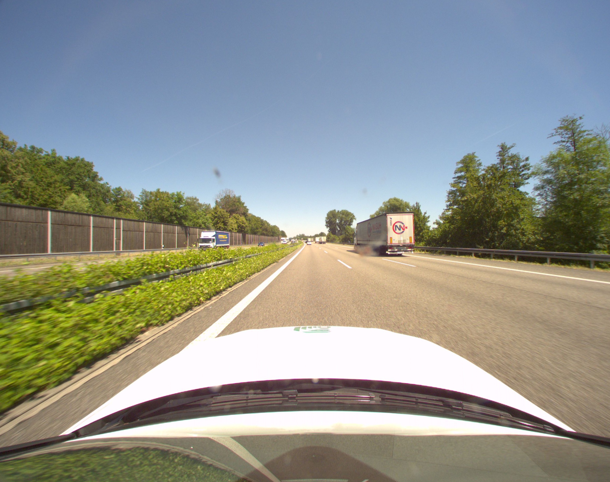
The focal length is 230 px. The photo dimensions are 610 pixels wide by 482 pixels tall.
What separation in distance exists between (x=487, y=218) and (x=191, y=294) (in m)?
24.4

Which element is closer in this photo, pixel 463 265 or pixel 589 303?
pixel 589 303

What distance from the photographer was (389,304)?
5411 mm

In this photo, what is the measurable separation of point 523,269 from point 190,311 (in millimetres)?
14094

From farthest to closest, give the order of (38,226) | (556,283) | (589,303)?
(38,226), (556,283), (589,303)

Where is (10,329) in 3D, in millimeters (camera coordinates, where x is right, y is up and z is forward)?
(-3585, -1057, 2735)

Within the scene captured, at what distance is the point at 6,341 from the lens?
2.51m

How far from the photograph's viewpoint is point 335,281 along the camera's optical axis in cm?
864

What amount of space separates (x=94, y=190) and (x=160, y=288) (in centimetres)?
6822

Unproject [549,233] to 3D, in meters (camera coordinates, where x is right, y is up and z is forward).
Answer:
(17.92, 0.45, 17.05)

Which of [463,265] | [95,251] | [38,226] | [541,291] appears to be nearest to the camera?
[541,291]

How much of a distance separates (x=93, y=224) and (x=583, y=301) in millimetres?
36945

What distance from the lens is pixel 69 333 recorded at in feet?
9.37

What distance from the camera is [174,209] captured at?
4197 cm

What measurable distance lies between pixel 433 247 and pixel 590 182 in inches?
470

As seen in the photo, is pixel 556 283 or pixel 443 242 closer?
pixel 556 283

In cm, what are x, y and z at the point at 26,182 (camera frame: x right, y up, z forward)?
(-3934, 784, 3181)

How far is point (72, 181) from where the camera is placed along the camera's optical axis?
4507 centimetres

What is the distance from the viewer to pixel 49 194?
1257 inches

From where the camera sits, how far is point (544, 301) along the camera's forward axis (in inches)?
210

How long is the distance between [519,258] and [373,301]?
18.4m

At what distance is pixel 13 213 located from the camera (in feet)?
61.5
